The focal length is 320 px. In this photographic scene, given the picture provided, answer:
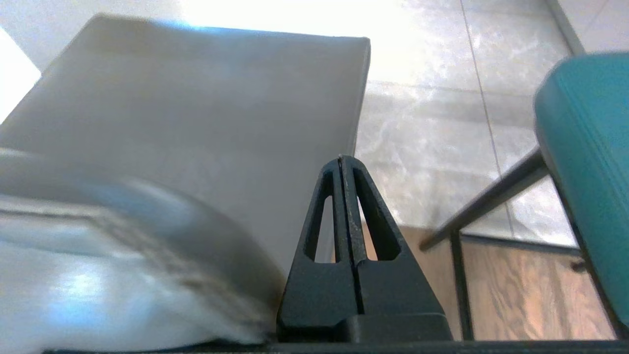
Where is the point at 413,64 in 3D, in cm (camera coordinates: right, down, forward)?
(40.1, -47.6, 132.7)

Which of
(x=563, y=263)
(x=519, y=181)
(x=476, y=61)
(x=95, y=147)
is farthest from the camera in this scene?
(x=476, y=61)

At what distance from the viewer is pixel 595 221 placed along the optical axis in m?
0.299

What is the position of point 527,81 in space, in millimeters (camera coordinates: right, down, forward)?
(836, -385, 1257)

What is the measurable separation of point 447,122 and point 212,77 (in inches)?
38.83

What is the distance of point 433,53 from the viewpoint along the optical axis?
1.368 m

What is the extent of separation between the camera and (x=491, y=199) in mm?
570

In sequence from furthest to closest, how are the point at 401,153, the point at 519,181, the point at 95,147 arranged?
the point at 401,153 > the point at 519,181 > the point at 95,147

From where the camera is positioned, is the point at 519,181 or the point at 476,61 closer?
the point at 519,181

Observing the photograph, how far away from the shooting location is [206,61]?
0.367 meters

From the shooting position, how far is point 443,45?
1.398 m

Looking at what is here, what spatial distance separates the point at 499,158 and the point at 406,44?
2.194 feet

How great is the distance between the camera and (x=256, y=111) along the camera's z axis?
0.325 m

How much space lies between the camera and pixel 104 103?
1.113 feet

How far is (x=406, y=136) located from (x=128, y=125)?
0.938m

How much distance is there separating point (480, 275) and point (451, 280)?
0.267 feet

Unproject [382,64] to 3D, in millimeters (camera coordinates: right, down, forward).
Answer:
(270, -477, 1331)

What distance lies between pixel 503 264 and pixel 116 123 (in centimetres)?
93.3

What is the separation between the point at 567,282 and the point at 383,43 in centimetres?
111.2

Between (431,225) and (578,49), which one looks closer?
(431,225)

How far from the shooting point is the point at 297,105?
0.331 metres

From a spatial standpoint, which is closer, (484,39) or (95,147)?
(95,147)

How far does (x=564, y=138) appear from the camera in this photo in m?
0.350
